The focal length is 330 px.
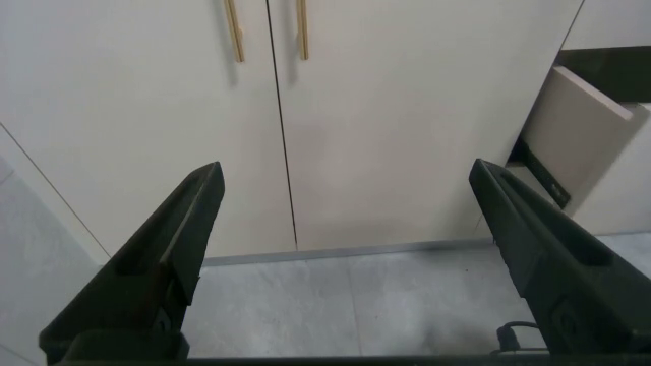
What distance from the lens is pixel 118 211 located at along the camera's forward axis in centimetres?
60.1

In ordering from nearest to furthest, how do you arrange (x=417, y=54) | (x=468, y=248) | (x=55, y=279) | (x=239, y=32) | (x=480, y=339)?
(x=239, y=32), (x=417, y=54), (x=55, y=279), (x=480, y=339), (x=468, y=248)

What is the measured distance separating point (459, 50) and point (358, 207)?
1.085 feet

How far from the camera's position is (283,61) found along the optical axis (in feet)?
1.447

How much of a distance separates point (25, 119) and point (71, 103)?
0.075 meters

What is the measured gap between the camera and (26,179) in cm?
53.4

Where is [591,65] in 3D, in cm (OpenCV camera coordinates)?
(40.6, -18.2, 49.6)

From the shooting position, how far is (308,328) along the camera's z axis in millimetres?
717

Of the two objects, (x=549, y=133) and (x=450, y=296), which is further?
(x=450, y=296)

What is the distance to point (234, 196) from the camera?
602mm

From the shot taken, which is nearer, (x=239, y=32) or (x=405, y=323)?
(x=239, y=32)

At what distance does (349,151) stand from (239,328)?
45.6 centimetres

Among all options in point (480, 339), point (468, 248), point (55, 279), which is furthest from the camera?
point (468, 248)

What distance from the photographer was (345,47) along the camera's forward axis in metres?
0.436

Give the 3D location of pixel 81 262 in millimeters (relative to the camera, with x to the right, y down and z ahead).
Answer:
(-482, 154, 659)

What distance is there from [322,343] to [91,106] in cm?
59.5

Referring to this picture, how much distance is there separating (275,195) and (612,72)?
58.1 cm

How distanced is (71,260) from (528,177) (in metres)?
0.860

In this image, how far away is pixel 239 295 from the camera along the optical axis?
0.768 metres

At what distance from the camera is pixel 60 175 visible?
20.97 inches

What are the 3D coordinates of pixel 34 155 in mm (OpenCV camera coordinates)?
(-440, -47, 503)

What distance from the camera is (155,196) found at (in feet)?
1.920

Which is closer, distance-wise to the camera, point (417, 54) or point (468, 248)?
point (417, 54)
